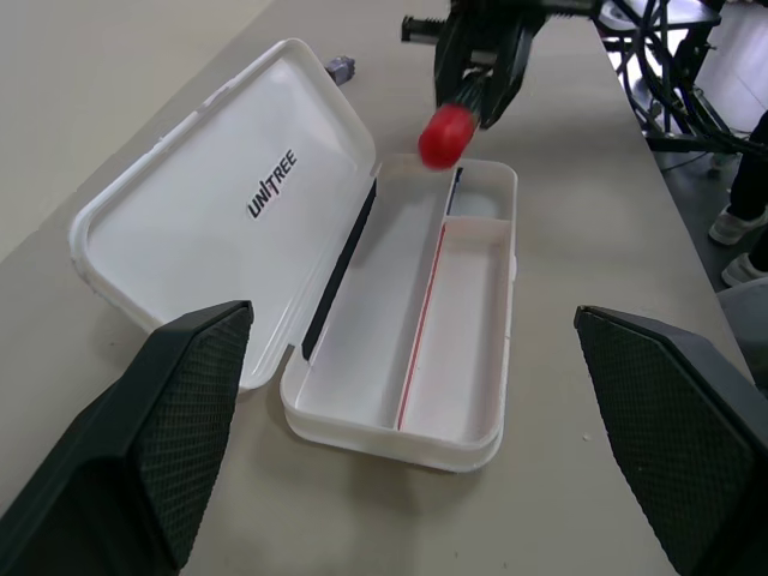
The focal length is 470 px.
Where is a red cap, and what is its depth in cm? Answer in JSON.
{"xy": [444, 141], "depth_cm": 22.0}
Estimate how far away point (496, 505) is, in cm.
16.4
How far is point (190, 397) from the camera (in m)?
0.069
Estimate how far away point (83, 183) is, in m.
0.367
